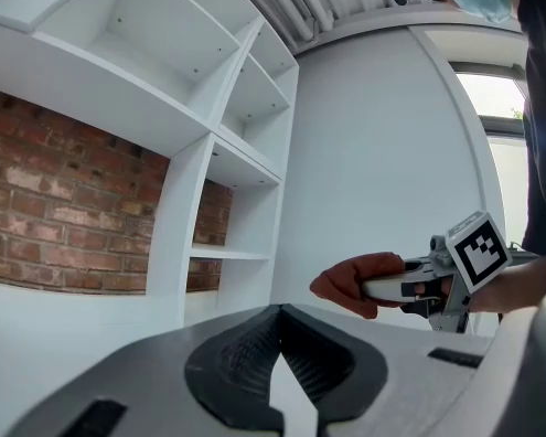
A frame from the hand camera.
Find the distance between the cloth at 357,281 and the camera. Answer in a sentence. The image puts the cloth at 357,281 at a depth of 0.216 m.
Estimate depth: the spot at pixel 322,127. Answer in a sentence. Along the camera's viewing axis, the spot at pixel 322,127 is 0.903 m out.
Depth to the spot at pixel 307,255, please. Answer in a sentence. Relative to the camera, the spot at pixel 307,255 sits at a depth of 0.799 m.
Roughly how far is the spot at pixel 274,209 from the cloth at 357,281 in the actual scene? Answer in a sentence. From the spot at pixel 274,209 to the cloth at 357,281 it is 0.358 m.
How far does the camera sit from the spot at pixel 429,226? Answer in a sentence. Measured from the camera, the spot at pixel 429,226 is 0.514 m away.
